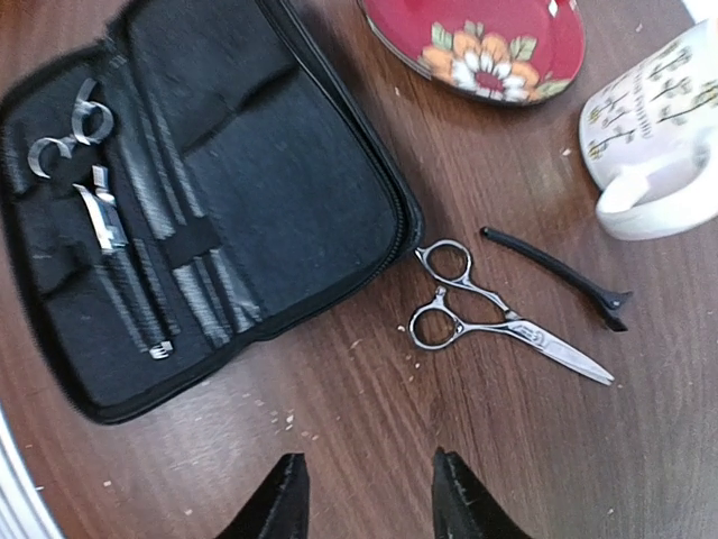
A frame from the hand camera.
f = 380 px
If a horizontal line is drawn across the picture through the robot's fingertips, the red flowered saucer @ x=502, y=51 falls above it.
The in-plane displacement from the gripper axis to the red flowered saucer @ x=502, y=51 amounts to 3.3 inches right and 5.1 inches up.
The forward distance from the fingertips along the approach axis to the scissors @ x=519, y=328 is 4.1 inches.
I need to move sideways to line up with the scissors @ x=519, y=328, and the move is 3.3 inches right.
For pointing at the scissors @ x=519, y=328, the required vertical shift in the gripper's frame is down.
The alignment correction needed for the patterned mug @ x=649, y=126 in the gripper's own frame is 5.6 inches right and 3.7 inches up.
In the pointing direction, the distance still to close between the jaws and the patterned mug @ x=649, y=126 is 4.0 inches.
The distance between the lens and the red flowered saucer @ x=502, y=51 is 7.9 inches.
